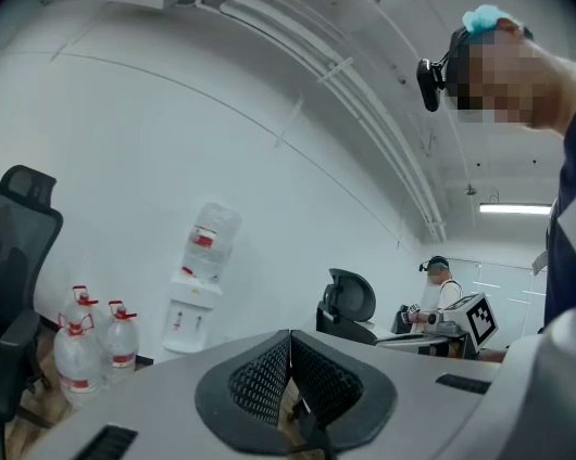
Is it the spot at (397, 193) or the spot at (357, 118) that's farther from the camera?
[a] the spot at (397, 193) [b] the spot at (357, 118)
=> a
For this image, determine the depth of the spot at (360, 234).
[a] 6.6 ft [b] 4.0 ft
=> a
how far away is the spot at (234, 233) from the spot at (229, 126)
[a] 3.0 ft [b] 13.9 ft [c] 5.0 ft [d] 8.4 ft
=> a
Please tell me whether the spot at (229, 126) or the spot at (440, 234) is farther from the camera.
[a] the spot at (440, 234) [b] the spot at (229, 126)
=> a
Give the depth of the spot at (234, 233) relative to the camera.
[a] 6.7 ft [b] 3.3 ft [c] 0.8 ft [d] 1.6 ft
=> b
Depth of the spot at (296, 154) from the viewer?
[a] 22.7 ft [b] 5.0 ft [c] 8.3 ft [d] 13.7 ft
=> b
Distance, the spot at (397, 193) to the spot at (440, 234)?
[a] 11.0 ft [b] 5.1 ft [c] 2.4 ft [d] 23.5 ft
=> b
